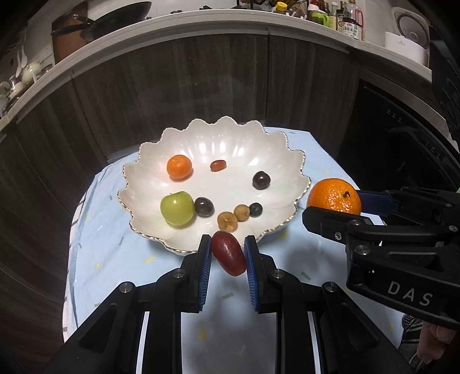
> Considering only the little red fruit near 218,164 and the mandarin near 333,196, is the little red fruit near 218,164 in the background or the foreground?
(a) the foreground (b) the background
(b)
> In the camera image, which one lacks the other on its right side: the little red fruit near 218,164 or the mandarin near 333,196?
(a) the little red fruit (b) the mandarin
(b)
> From the viewpoint of someone looking back toward the camera, is the dark red oblong fruit near 229,252 right of the mandarin near 333,196?
(a) yes (b) no
(a)
